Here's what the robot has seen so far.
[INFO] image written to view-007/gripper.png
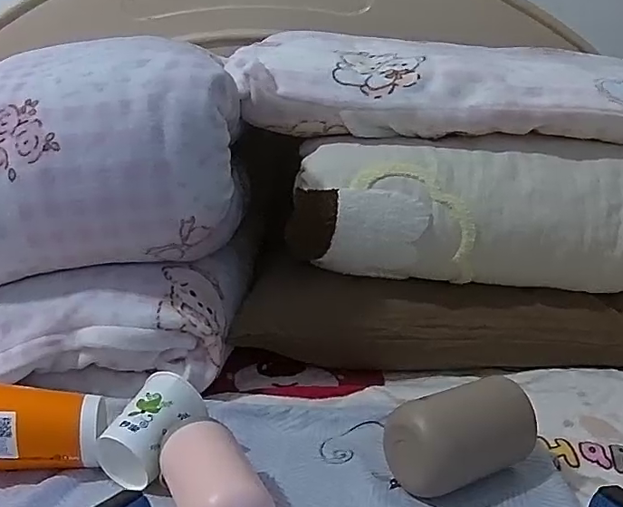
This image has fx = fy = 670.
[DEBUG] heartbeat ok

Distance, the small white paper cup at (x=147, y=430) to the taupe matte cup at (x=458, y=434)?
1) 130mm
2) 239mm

2) 239mm

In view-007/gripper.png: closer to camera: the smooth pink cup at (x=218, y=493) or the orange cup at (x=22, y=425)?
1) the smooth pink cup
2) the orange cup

1) the smooth pink cup

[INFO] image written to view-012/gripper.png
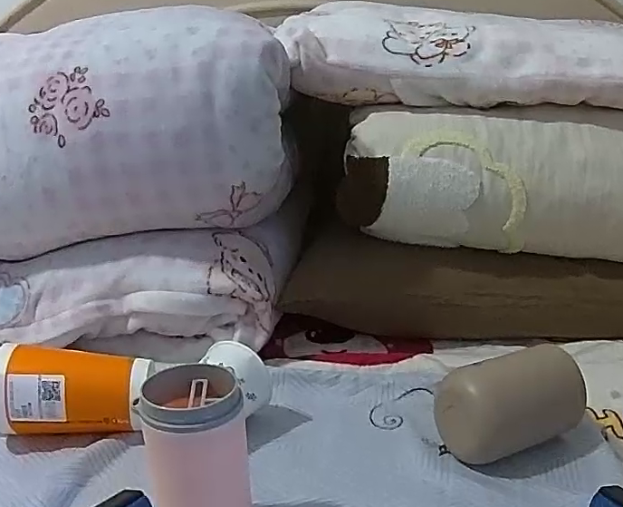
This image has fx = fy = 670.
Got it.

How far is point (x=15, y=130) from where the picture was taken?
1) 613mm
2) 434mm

1) 613mm

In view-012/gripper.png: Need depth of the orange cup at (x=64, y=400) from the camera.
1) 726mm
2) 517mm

2) 517mm

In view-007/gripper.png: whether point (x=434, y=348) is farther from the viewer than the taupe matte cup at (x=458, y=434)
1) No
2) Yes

2) Yes

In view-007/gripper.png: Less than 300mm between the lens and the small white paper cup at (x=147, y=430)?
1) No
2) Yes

1) No

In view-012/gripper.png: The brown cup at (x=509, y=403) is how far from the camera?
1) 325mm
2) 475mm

2) 475mm

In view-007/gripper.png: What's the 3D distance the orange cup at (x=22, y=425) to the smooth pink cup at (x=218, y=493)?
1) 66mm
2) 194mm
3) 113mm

2) 194mm

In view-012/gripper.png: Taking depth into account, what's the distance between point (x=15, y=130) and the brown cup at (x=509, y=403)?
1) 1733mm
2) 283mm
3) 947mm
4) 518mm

4) 518mm

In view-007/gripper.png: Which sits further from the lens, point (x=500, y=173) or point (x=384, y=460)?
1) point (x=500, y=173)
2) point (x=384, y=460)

1) point (x=500, y=173)

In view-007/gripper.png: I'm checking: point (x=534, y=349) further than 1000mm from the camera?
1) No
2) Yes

1) No

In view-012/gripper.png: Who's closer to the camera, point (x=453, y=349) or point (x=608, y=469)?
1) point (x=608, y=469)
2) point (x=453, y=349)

1) point (x=608, y=469)

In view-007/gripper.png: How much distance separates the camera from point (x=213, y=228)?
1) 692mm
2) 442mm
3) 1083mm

1) 692mm

